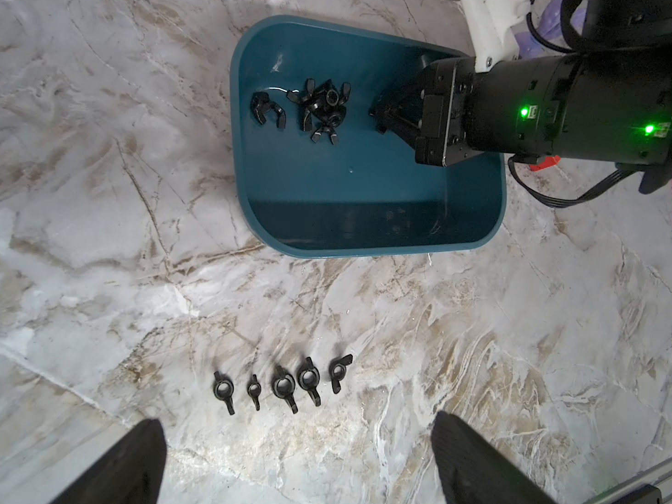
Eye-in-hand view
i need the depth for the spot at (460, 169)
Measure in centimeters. 33.4
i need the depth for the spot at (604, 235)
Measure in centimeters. 47.5
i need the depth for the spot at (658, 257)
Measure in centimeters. 52.6
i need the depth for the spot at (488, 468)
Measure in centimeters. 7.3
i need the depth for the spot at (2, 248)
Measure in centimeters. 18.6
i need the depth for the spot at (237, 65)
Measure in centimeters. 19.9
